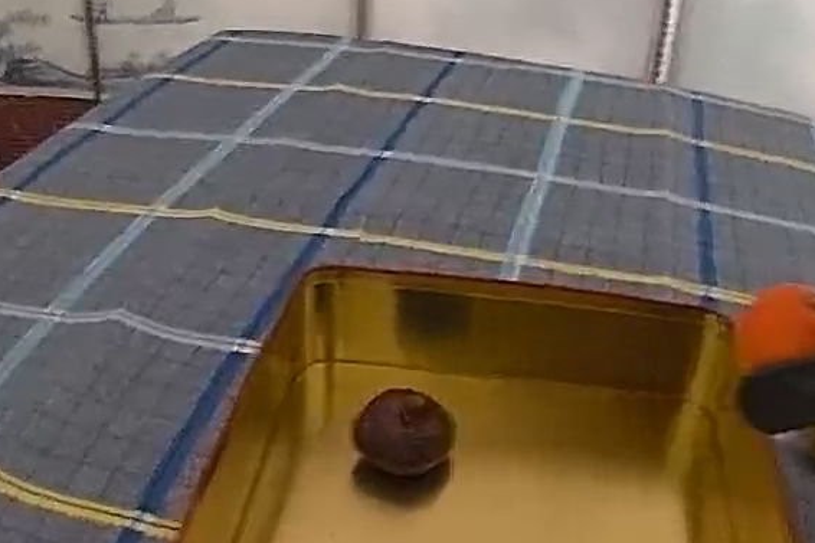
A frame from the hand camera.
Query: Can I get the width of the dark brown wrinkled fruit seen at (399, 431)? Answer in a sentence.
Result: A grasp on the dark brown wrinkled fruit seen at (399, 431) requires a jaw opening of about 3.6 cm.
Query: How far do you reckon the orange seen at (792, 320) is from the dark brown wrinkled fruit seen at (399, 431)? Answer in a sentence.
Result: The estimated distance from the dark brown wrinkled fruit seen at (399, 431) to the orange seen at (792, 320) is 14.9 cm.
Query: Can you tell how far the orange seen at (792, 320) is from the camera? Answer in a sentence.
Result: The camera is separated from the orange seen at (792, 320) by 23.0 cm.
